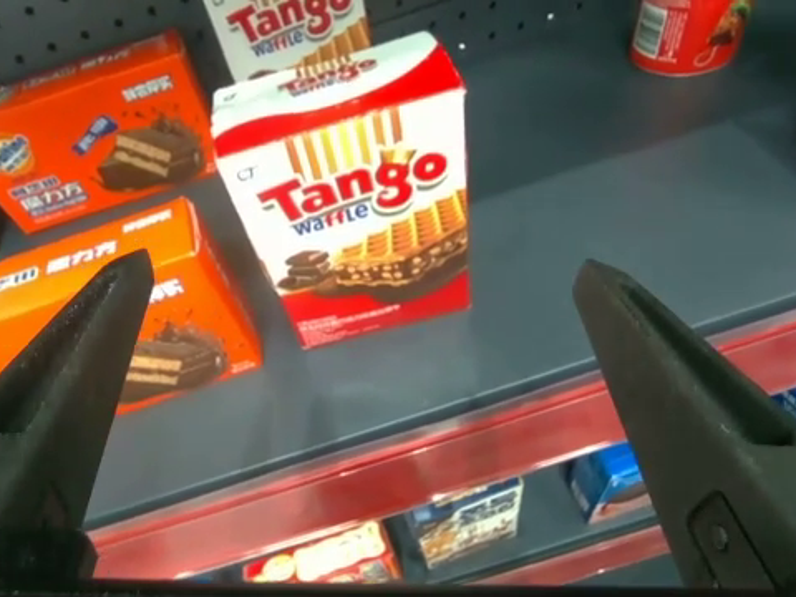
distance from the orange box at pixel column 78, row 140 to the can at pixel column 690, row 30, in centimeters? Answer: approximately 41.7 centimeters
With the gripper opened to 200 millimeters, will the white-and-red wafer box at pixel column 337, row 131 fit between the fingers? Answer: yes
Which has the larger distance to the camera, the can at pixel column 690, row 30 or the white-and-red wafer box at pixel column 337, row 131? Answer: the can
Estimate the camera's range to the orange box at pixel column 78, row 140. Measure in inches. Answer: approximately 15.1 inches
